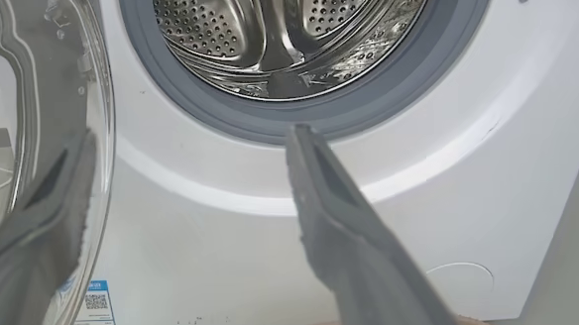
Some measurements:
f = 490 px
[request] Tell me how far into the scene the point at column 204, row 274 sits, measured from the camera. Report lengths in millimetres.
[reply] Roughly 596 millimetres from the viewpoint.
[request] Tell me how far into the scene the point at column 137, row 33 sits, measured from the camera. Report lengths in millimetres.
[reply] Roughly 429 millimetres from the viewpoint.
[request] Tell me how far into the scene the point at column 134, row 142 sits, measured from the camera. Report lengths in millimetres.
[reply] Roughly 489 millimetres from the viewpoint.
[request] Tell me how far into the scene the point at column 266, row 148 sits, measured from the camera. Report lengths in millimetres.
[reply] Roughly 527 millimetres from the viewpoint.
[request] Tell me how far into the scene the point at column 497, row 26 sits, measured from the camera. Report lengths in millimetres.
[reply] Roughly 495 millimetres from the viewpoint.
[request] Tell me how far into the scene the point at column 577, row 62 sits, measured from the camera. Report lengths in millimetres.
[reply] Roughly 508 millimetres from the viewpoint.
